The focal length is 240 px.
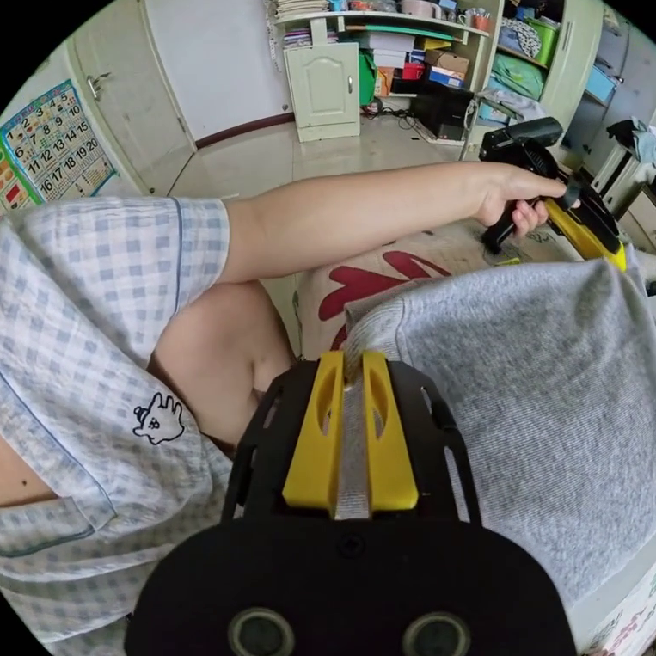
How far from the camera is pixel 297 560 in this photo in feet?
0.12

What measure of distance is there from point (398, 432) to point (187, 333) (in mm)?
236

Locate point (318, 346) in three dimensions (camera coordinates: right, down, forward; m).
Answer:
(-0.010, 0.018, 0.244)

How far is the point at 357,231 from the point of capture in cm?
23.3

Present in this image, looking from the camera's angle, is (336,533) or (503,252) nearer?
(336,533)

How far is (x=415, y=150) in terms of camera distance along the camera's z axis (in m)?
1.43

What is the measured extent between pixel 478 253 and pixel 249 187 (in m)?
1.53

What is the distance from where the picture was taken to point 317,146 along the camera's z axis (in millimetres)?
1544

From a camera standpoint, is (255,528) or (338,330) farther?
(338,330)

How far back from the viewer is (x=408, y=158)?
1.37 m

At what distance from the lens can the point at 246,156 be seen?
1620 mm

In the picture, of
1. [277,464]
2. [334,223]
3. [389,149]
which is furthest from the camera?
[389,149]

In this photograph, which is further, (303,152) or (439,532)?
(303,152)

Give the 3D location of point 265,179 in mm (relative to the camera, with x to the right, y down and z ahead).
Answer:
(-417, -955, 1409)

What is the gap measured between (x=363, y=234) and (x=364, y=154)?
5.343 feet

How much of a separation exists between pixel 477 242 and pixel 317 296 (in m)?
0.22

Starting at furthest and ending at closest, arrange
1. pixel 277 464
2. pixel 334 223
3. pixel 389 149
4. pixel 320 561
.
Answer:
pixel 389 149 → pixel 334 223 → pixel 277 464 → pixel 320 561

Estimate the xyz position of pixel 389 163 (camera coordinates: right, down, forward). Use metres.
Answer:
(0.355, -1.064, 1.352)

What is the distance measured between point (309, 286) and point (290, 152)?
69.93 inches

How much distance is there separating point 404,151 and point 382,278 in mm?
1728

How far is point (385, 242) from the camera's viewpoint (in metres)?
0.25

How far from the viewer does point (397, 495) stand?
5.4cm

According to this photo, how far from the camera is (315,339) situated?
9.95 inches
